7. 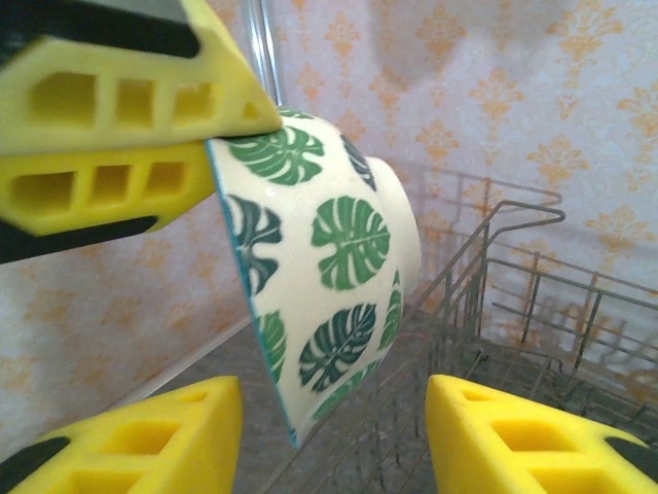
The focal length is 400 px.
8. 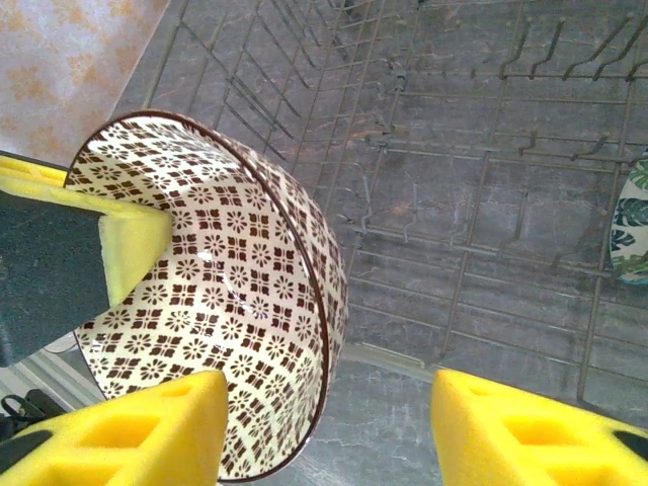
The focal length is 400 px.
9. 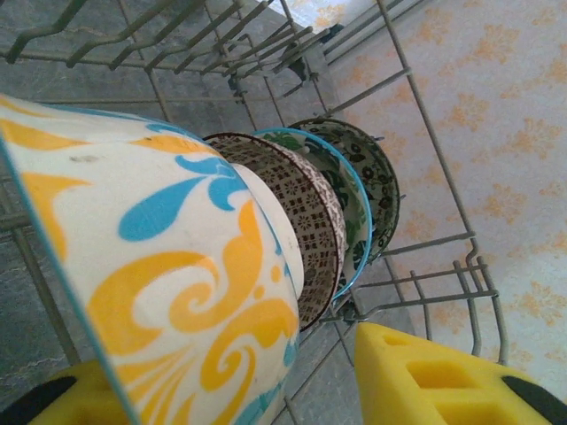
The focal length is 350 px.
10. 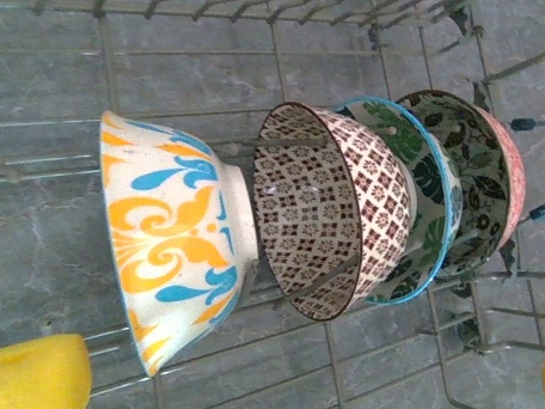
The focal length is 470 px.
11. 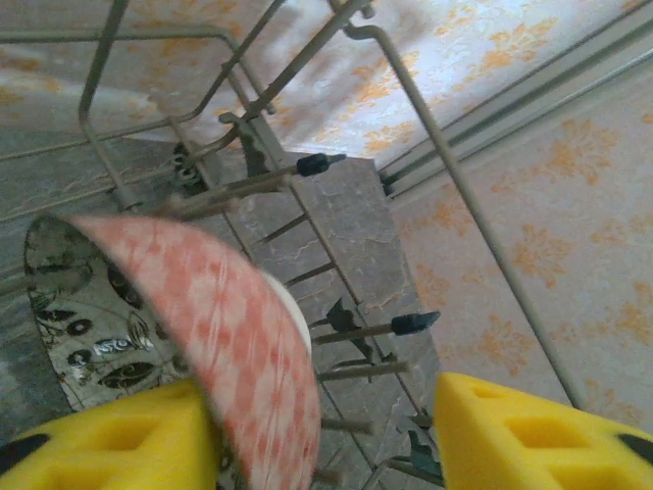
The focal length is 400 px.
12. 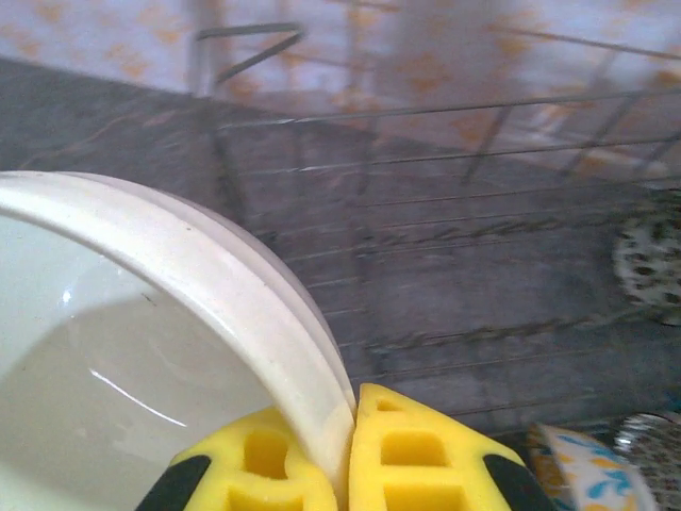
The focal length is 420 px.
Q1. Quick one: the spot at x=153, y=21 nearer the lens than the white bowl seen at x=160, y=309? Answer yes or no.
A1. No.

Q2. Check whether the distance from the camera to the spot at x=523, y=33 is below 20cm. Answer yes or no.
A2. No.

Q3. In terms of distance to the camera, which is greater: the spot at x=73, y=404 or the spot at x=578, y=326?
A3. spot at x=578, y=326

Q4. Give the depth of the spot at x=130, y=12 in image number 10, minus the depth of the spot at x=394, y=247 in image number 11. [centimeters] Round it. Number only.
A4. -6

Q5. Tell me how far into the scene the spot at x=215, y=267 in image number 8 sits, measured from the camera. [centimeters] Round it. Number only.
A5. 18

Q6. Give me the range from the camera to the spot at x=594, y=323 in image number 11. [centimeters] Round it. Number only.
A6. 33

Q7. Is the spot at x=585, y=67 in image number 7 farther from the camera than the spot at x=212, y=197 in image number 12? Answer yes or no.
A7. No.

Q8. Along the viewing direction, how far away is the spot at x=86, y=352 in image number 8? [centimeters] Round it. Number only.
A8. 15

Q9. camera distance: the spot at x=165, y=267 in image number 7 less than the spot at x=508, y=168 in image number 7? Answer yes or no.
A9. No.

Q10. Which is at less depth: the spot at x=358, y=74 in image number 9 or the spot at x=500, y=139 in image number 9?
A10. spot at x=500, y=139 in image number 9

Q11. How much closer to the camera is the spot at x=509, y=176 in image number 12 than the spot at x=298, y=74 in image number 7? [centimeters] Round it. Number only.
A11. 12

